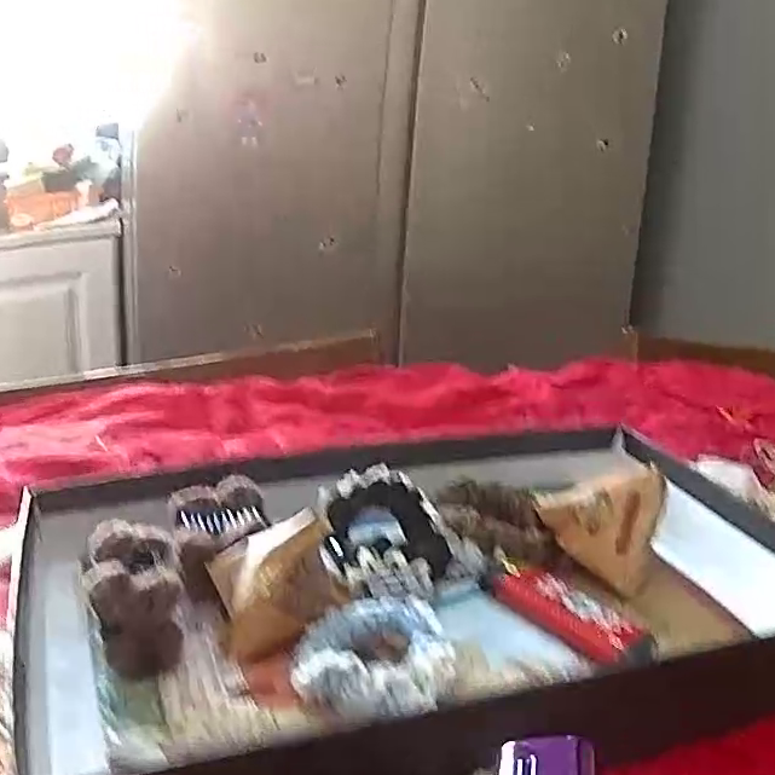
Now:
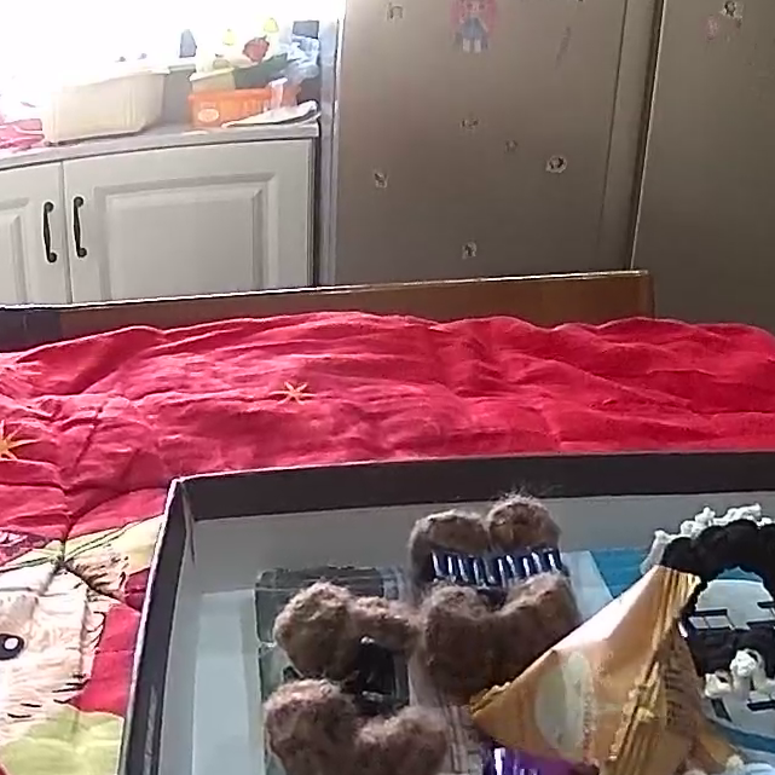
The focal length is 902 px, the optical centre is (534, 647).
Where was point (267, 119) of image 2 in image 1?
[75, 219]
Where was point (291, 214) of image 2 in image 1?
[100, 308]
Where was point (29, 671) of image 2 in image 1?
out of view
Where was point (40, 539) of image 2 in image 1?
out of view
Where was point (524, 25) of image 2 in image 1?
[294, 120]
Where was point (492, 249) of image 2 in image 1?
[276, 325]
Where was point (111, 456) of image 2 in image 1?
out of view
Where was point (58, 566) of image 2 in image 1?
out of view
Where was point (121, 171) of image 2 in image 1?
out of view
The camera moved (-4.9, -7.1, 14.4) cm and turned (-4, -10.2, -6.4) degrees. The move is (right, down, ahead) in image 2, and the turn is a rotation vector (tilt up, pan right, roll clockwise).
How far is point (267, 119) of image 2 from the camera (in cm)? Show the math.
Same point in image 1: (75, 219)
Lens distortion: too large to triangulate
Depth ≈ 136.8 cm
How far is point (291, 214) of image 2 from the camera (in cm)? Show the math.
Same point in image 1: (100, 308)
Lens distortion: too large to triangulate
Depth ≈ 142.5 cm
